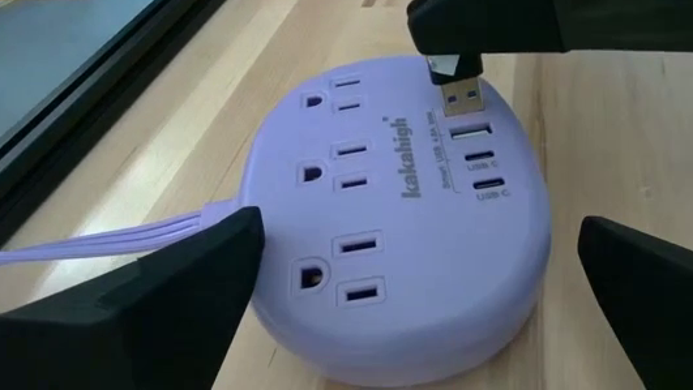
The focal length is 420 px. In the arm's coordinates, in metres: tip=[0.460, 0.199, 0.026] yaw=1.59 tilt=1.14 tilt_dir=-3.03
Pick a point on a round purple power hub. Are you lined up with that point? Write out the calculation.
Round purple power hub: pixel (398, 193)
Going straight down, the gripper lands at: (424, 233)
Offset right in the picture ≈ -0.006 m
Offset up in the picture ≈ 0.010 m
Picture right, in the arm's axes = (cos(yaw), sin(yaw)) = (cos(1.59), sin(1.59)) = (-0.019, 1.000)
Picture up, in the arm's axes = (-sin(yaw), cos(yaw)) = (-1.000, -0.019)
Move = offset right · picture right + offset up · picture up = -0.006 · (-0.019, 1.000) + 0.010 · (-1.000, -0.019) = (-0.010, -0.006) m
Goal = tip + move = (0.460, 0.199) + (-0.010, -0.006) = (0.450, 0.193) m
Length of the move = √((-0.010)² + (-0.006)²) = 0.012 m
Lined up (within 0.02 m)? 0.012 < 0.02, so yes
